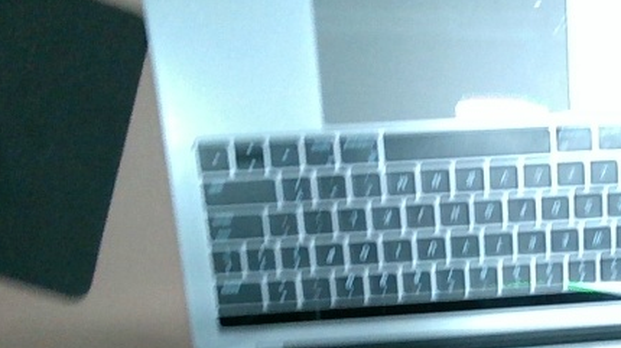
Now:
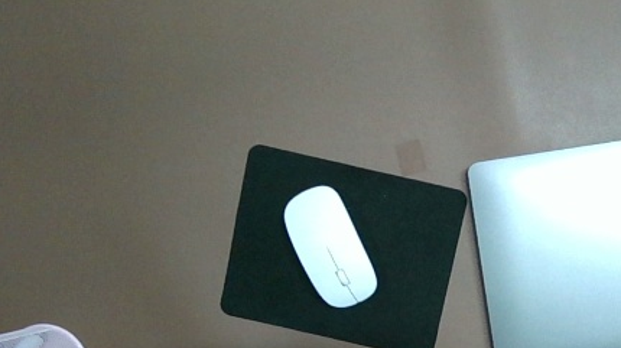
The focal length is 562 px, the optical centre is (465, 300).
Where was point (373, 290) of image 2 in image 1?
out of view
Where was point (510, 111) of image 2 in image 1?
out of view
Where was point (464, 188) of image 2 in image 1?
[143, 5]
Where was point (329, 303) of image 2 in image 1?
out of view
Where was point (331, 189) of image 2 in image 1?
out of view
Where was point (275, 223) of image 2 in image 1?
out of view
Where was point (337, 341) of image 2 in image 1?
out of view
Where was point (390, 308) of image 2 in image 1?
[15, 208]
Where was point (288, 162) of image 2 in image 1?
out of view
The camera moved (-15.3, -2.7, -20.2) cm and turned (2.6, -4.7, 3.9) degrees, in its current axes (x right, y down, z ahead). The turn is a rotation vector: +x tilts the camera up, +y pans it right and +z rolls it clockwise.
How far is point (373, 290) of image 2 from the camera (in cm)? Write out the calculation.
Same point in image 1: out of view, so can't triangulate
Depth by eye ≈ 51.5 cm
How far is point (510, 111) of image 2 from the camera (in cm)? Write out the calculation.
Same point in image 1: out of view, so can't triangulate
Depth by eye ≈ 50.3 cm
